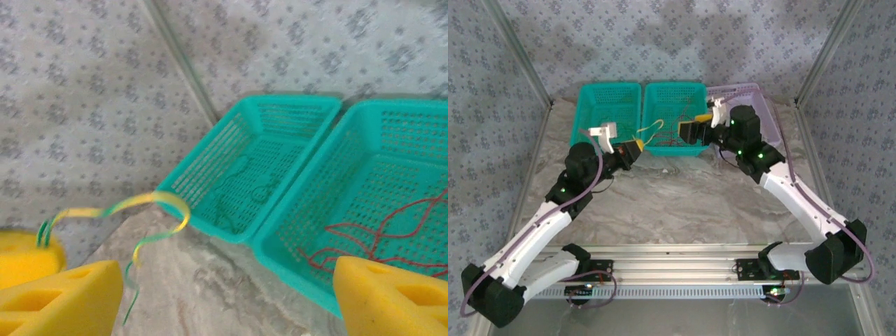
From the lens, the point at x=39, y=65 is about 0.571 m away.
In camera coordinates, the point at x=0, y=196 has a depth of 0.574 m.
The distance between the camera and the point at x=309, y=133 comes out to 0.607 m.
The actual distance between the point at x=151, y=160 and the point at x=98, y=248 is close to 0.281 m.
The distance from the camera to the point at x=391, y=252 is 0.386 m.
